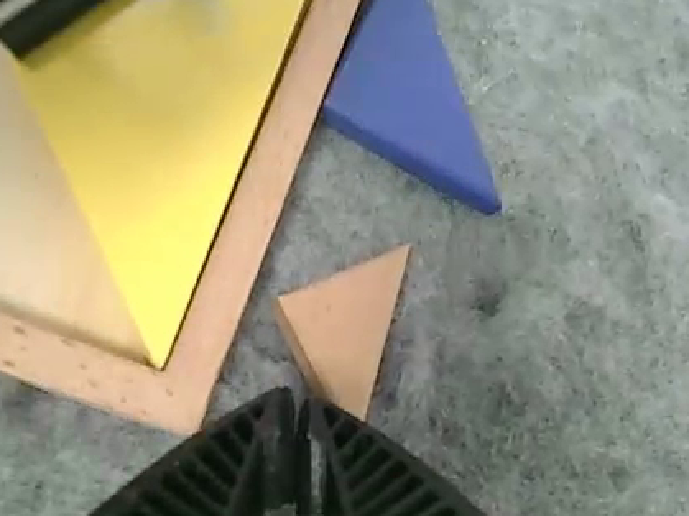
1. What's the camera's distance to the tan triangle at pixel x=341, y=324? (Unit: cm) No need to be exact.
16
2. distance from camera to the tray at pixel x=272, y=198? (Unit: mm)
158
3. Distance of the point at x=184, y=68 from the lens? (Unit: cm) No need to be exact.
16
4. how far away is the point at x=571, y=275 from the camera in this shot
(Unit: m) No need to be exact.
0.18
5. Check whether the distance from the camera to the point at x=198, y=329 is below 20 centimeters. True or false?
True
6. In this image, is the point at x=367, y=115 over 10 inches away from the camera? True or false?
False
